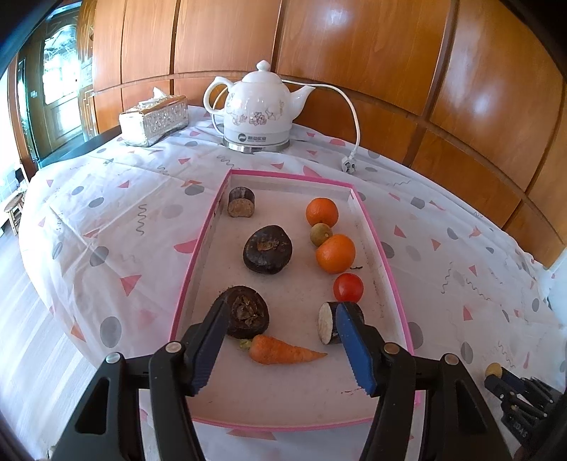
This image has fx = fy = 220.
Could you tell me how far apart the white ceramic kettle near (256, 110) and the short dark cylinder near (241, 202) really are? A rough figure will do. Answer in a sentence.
Between the white ceramic kettle near (256, 110) and the short dark cylinder near (241, 202), the distance is 23 cm.
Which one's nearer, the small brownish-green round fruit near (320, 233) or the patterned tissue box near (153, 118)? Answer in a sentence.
In the comparison between the small brownish-green round fruit near (320, 233) and the patterned tissue box near (153, 118), the closer to the camera is the small brownish-green round fruit.
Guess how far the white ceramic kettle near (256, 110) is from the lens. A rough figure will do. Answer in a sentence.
The white ceramic kettle near (256, 110) has a depth from the camera of 35 cm.
